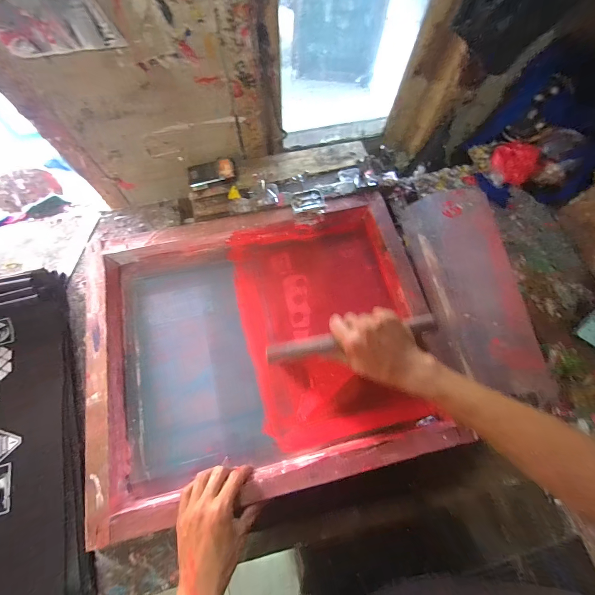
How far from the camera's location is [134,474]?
0.420 m

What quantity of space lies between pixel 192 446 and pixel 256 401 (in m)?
0.118

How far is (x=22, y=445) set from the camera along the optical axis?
416mm

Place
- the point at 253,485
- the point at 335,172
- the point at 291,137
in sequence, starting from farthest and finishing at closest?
the point at 291,137
the point at 335,172
the point at 253,485

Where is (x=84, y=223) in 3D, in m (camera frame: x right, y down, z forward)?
(-0.432, -0.150, 0.565)

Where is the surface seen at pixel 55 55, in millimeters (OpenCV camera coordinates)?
(-337, -337, 386)

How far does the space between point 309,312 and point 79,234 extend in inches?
19.05

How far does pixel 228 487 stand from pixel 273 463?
87 millimetres

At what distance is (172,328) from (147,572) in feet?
1.138

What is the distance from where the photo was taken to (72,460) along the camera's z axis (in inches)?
16.38

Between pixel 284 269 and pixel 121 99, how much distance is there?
387 mm

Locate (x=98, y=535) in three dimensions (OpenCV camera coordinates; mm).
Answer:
(-259, 310, 362)

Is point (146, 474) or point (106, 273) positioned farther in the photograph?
point (106, 273)

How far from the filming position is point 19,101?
1.404ft

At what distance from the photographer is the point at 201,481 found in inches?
14.69

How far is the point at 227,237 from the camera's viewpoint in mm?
534

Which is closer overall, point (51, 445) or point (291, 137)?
point (51, 445)

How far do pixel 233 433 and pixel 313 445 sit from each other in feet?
0.425

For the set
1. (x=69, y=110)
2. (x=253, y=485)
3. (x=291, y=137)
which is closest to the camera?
(x=253, y=485)

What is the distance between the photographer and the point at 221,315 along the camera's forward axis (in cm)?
51.2

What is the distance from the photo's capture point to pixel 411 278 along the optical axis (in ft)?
1.613

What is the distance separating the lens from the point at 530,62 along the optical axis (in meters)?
0.563

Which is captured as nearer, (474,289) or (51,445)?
(51,445)
